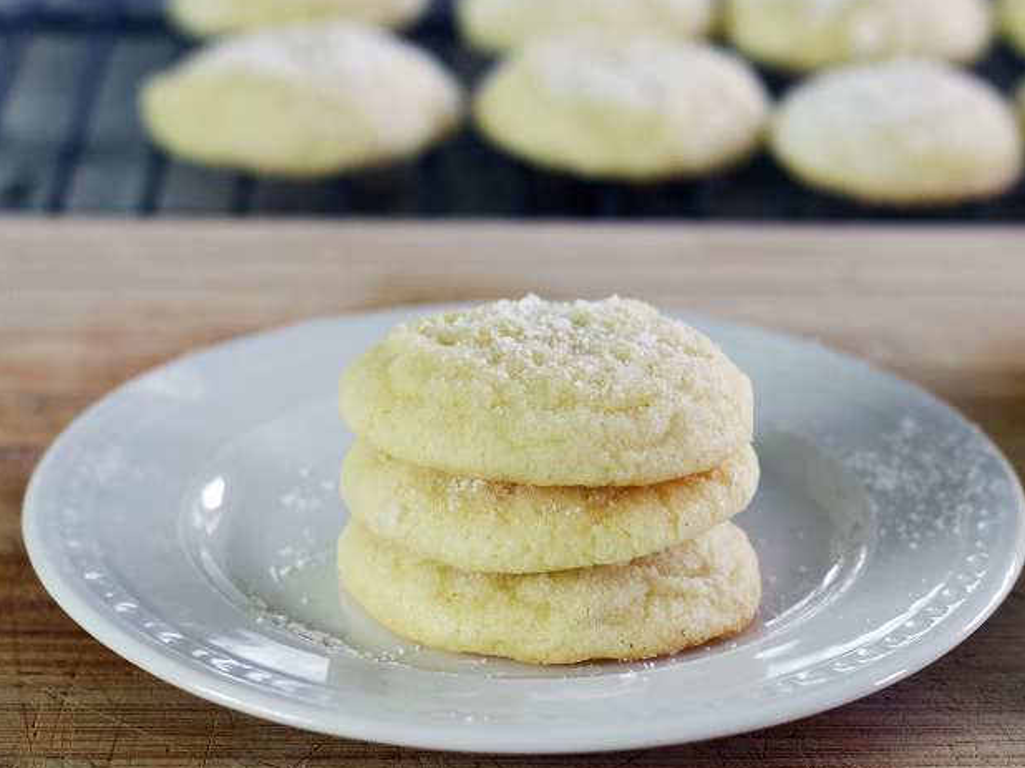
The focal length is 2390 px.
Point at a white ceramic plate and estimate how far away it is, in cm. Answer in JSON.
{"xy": [289, 647], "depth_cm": 33.2}
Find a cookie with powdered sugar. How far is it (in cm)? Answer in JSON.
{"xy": [559, 601], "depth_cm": 34.2}
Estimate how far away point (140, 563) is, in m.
0.348
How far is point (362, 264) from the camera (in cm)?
47.7
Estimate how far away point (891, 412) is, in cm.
39.9
